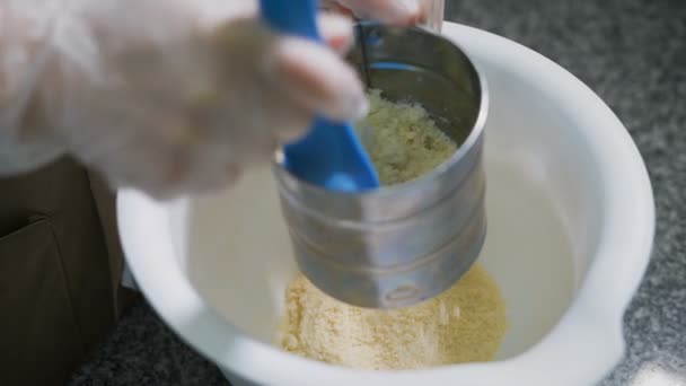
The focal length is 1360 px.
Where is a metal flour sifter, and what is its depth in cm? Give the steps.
Pixel: (406, 213)
Edges: (361, 306), (445, 40)
Span in the image = √((445 - 361)² + (306 - 40)²) = 279 px
Physical span ≈ 12.8 cm
Distance = focal length × physical span / span in the image = 1360 × 12.8 / 279 = 62.4 cm
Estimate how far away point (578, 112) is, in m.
0.666
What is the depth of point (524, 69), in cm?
69.1
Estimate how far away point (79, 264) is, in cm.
73.4
